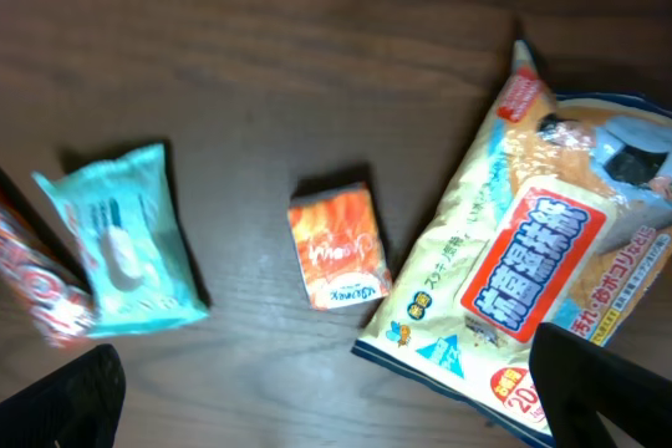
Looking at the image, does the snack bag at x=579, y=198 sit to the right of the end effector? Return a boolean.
True
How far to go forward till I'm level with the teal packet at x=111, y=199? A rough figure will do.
Along the tool axis, the teal packet sits beyond the tool tip by 16 cm.
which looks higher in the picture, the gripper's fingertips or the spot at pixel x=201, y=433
The gripper's fingertips are higher in the picture.
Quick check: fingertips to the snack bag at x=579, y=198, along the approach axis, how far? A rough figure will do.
The along-axis distance from the fingertips to the snack bag at x=579, y=198 works out to 13 cm.
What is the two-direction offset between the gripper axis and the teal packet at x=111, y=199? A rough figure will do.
To center the teal packet at x=111, y=199 on the tool axis, the gripper moves 13 cm left and 2 cm down.
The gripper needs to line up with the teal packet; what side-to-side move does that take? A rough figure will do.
Laterally, the teal packet lies away from the gripper tips by 13 cm left.
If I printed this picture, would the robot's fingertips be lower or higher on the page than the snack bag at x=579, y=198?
The robot's fingertips are lower in the picture.
